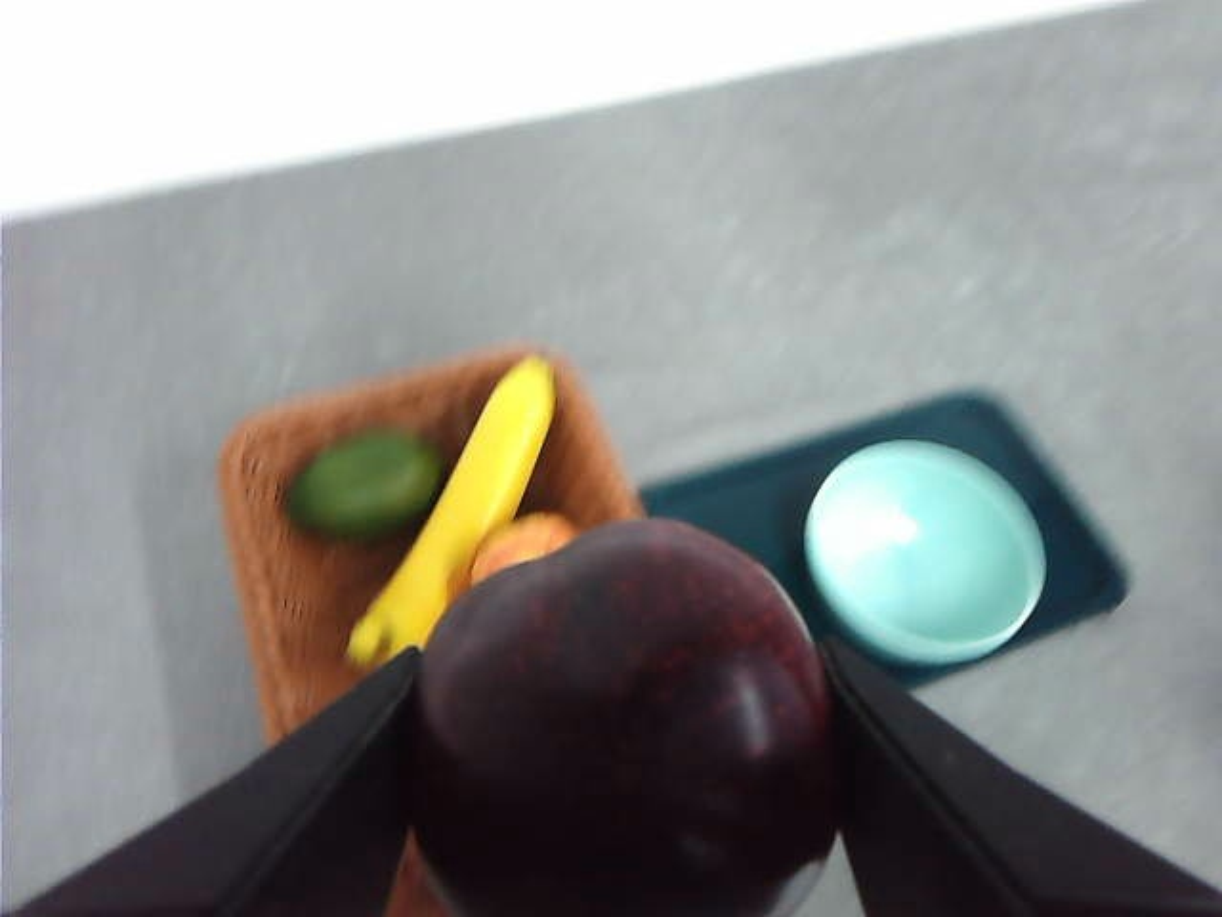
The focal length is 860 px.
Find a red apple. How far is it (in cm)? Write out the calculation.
Location: (621, 717)
Edge pixels: (413, 723), (829, 715)
Span in pixels = √((829 - 413)² + (723 - 715)²) = 416 px
True span ≈ 5.1 cm
Distance from the camera = focal length × true span / span in pixels = 860 × 5.1 / 416 = 10.5 cm
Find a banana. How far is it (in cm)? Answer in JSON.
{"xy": [489, 478], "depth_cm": 45.3}
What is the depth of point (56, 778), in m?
0.428
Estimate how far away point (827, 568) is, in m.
0.484
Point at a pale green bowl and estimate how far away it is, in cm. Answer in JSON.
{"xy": [927, 562], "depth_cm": 51.2}
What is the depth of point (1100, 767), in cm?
46.2
